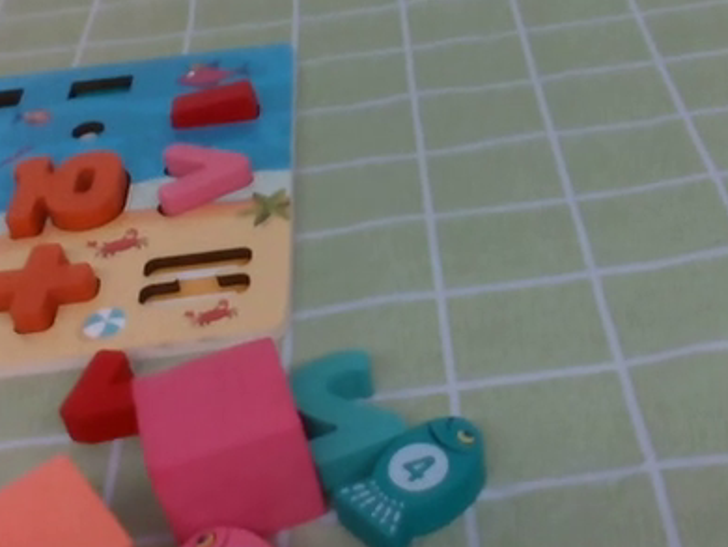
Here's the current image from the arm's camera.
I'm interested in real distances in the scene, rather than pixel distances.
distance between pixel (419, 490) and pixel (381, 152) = 141 millimeters
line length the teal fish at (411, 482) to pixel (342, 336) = 62 millimeters
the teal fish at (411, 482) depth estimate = 223 millimeters
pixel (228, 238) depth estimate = 314 millimeters
